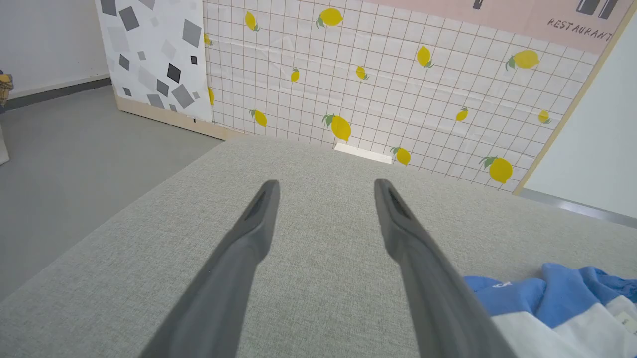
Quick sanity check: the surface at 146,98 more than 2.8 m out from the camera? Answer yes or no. No.
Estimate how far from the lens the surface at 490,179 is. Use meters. Maybe 0.867 m.
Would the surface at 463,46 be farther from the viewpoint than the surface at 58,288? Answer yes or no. Yes.
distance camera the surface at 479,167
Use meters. About 0.860 m.
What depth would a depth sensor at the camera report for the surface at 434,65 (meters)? Estimated at 0.753 m.
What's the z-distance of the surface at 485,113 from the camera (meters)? Roughly 0.774 m from the viewpoint.
